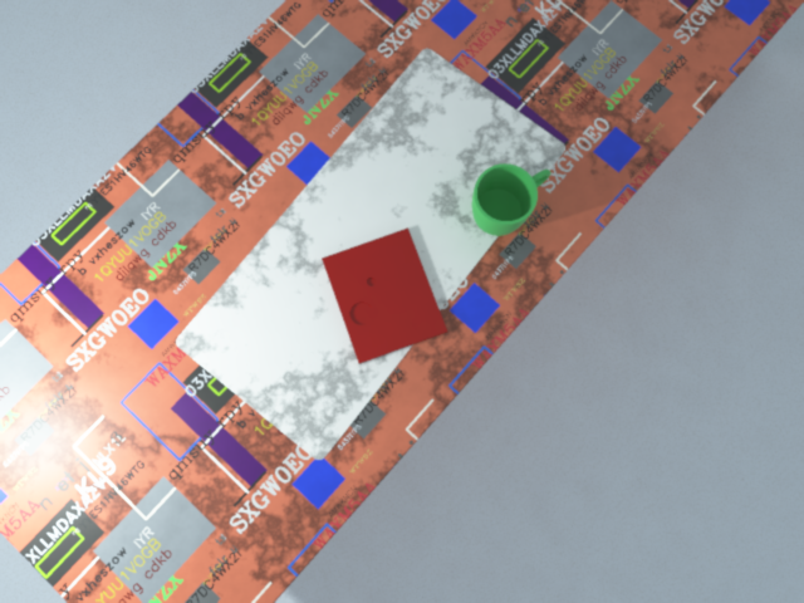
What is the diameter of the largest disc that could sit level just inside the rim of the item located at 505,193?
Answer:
0.087 meters
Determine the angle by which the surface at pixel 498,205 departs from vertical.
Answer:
90 deg
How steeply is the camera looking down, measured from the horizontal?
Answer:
79 deg
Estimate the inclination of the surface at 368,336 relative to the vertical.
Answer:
90 deg
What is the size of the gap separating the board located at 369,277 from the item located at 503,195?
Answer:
0.104 meters
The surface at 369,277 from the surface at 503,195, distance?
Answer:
0.256 meters
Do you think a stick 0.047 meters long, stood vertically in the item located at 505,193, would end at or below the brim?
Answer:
Yep
